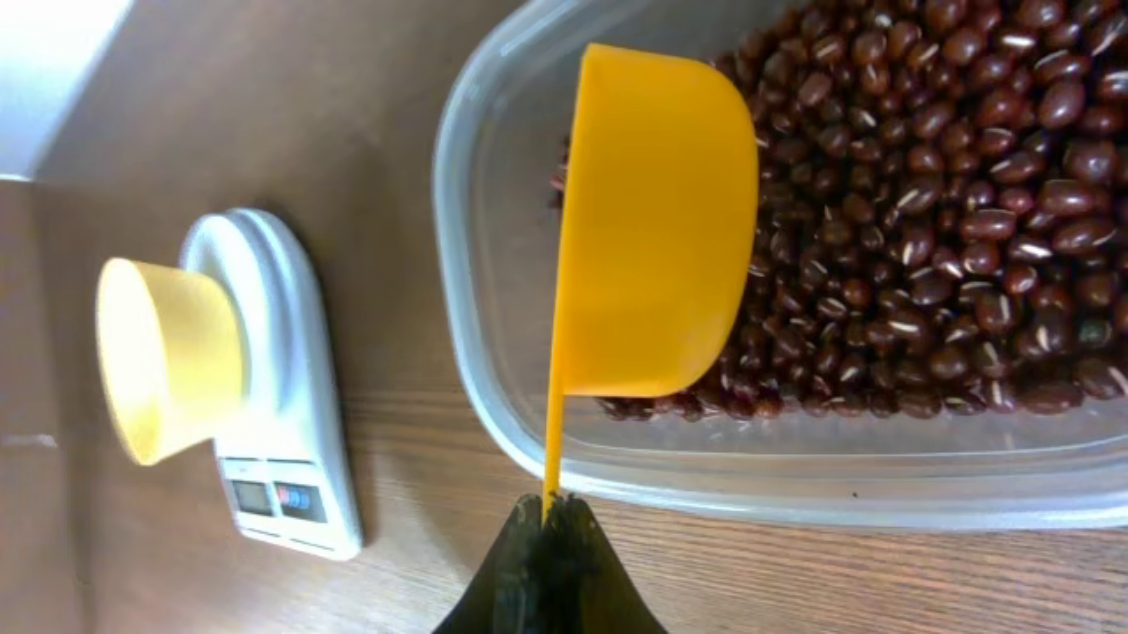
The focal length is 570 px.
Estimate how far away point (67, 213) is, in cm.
76.2
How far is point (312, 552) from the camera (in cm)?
35.1
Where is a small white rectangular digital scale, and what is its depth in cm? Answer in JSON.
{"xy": [279, 451], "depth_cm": 35.1}
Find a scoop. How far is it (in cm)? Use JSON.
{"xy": [660, 187], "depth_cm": 9.7}
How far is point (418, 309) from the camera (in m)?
0.29
